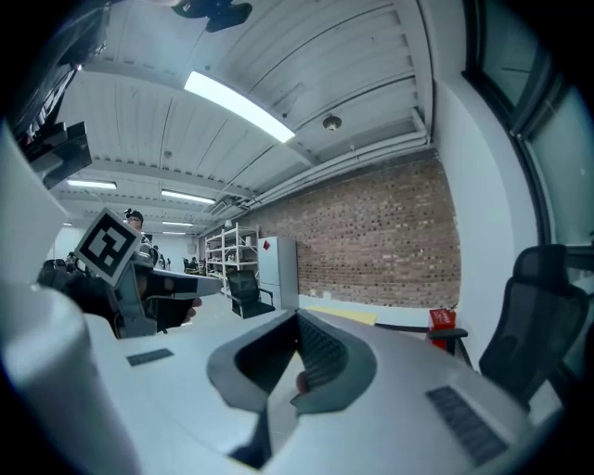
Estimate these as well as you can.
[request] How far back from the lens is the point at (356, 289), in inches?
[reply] 76.3 inches.
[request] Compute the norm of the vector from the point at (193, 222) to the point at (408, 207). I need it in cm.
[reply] Roughly 634.0 centimetres in a straight line.
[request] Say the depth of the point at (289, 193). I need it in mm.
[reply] That's 2744 millimetres.
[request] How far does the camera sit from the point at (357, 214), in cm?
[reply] Around 197.9 centimetres.
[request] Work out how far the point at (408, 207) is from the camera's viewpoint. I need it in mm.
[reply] 1537 millimetres, roughly.
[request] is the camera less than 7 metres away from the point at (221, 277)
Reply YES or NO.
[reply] YES
